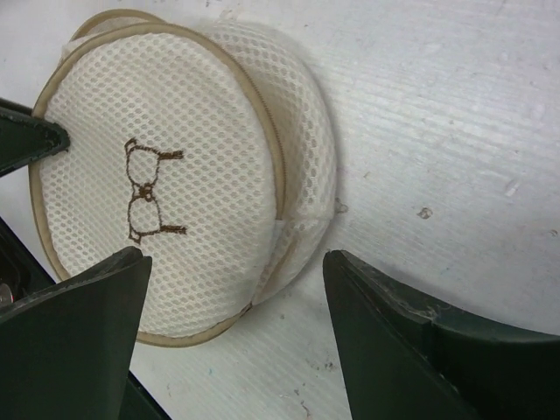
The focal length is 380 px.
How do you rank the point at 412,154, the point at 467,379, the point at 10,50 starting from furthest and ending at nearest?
the point at 10,50
the point at 412,154
the point at 467,379

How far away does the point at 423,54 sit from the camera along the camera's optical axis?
0.555 ft

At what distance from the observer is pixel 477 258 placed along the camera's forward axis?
160mm

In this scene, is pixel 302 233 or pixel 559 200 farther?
pixel 302 233

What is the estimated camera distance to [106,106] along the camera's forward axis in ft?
0.64

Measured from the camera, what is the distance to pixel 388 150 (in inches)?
6.95

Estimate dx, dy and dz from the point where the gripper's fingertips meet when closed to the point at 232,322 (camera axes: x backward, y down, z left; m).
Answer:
(-0.040, 0.038, 0.006)

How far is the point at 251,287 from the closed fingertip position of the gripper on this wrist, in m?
0.04

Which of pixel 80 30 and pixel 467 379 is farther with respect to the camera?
pixel 80 30

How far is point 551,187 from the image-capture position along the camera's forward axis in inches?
5.82

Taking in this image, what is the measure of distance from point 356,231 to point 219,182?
6.9 centimetres

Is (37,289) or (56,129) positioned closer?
(56,129)

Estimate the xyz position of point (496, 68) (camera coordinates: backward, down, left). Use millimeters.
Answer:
(-156, -55, -84)

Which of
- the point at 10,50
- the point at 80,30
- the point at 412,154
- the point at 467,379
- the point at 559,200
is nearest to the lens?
the point at 467,379

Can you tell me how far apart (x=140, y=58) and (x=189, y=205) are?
3.04 inches

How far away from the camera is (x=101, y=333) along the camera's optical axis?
0.10 metres

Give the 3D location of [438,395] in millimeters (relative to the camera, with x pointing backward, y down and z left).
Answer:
(-68, 32, -27)

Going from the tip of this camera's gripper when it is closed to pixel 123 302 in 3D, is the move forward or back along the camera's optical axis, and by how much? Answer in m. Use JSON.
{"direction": "back", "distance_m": 0.031}

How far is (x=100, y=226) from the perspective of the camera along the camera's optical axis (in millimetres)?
209

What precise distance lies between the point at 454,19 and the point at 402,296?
127 millimetres

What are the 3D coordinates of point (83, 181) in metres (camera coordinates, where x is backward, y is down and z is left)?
(-0.210, -0.017, 0.114)

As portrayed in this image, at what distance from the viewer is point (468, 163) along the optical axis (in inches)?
6.34

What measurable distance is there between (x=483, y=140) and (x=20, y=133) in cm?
22.8

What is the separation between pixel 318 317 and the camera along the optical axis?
0.19 m

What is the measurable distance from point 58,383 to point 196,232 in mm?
113

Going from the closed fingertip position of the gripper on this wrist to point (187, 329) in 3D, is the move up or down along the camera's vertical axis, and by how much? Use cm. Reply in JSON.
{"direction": "down", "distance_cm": 4.3}

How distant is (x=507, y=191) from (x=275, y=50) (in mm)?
118
